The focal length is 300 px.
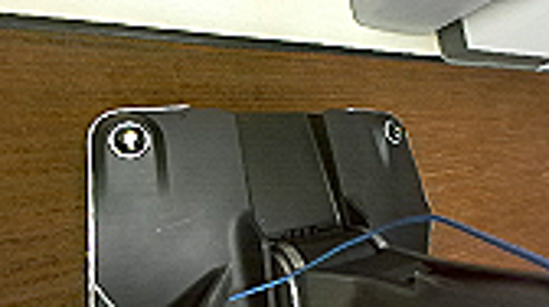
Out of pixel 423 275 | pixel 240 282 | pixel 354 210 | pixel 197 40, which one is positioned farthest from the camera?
pixel 197 40

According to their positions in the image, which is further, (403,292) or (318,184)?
(318,184)

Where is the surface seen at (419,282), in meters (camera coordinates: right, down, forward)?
(0.125, 0.111, 0.255)

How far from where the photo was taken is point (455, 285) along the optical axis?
9.18 inches

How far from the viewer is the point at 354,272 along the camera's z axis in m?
0.354

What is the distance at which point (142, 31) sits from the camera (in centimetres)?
78.2

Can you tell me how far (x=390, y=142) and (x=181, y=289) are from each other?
0.513 metres

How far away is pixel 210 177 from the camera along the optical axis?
47.9 cm

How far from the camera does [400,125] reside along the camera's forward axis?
68.8cm

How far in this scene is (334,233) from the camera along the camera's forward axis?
1.544 feet

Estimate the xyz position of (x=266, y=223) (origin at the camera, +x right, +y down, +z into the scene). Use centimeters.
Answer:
(-1.4, 12.3, 51.8)

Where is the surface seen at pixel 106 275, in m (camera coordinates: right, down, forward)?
(-0.221, 0.162, 0.391)

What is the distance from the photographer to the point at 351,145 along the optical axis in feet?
2.035

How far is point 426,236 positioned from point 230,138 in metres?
0.471

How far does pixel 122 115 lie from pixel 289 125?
31.7 centimetres

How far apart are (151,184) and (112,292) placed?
0.149 metres

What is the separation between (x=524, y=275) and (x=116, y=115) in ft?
1.652

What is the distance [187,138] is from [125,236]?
170 mm

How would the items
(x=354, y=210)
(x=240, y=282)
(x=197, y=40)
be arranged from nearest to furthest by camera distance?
(x=240, y=282) < (x=354, y=210) < (x=197, y=40)

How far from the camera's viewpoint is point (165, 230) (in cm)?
43.3

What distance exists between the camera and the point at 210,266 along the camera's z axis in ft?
1.432

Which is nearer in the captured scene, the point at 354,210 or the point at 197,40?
the point at 354,210

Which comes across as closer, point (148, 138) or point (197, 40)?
point (148, 138)
